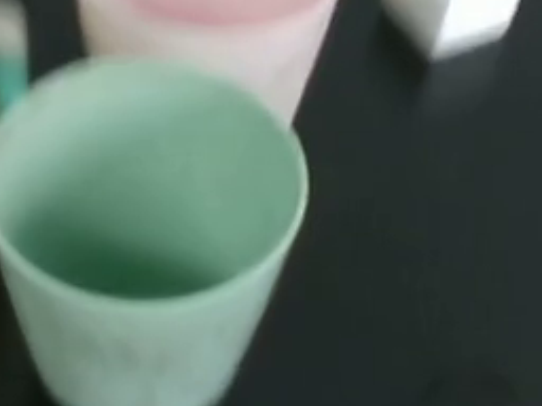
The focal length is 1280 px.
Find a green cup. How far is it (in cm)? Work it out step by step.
Position in the image: (140, 235)
Opposite edges: (53, 397), (193, 70)
Size in pixels = √((193 − 53)² + (397 − 70)²) = 356 px
Real size ≈ 9.9 cm
Depth = focal length × real size / size in pixels = 1280 × 9.9 / 356 = 35.6 cm
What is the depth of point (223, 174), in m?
0.353
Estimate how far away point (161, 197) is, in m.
0.370
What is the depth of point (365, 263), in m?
0.401
